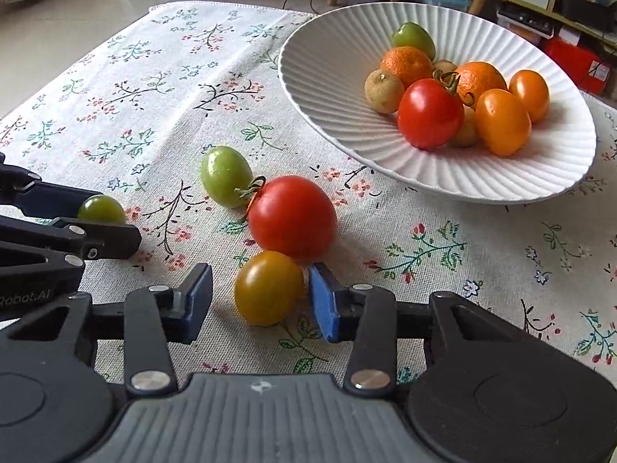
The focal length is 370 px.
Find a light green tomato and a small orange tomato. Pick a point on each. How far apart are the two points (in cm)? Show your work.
Light green tomato: pixel (226, 175), depth ~ 18.2 cm
Small orange tomato: pixel (268, 287), depth ~ 13.9 cm
Offset in the image plane ~ 4.8 cm
Depth offset = 18.2 - 13.9 = 4.3 cm
Distance = sqrt(offset in the image plane**2 + depth offset**2) = sqrt(4.8**2 + 4.3**2) = 6.4 cm
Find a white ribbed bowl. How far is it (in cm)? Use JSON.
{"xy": [343, 45], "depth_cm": 24.1}
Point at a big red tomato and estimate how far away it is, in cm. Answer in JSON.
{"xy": [292, 217], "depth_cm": 15.2}
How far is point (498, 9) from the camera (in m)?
0.813
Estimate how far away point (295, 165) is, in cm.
20.8
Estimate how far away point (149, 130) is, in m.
0.242
